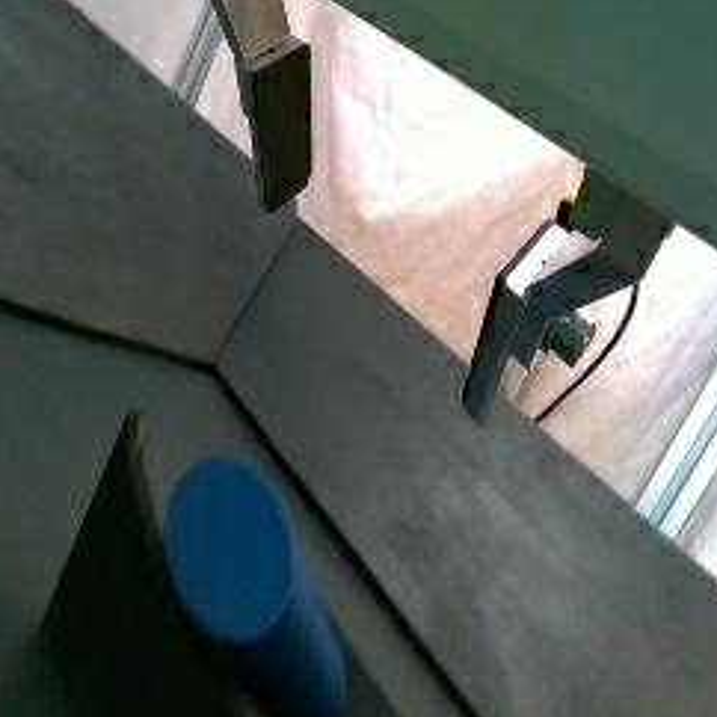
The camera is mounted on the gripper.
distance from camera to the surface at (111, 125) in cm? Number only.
39.4
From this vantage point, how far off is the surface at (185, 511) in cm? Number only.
14.7
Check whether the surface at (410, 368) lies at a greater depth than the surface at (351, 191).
no
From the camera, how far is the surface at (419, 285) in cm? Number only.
61.4
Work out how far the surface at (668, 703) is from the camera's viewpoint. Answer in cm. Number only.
31.1
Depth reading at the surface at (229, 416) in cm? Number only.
42.9
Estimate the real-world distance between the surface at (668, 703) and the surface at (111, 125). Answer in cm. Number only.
53.8
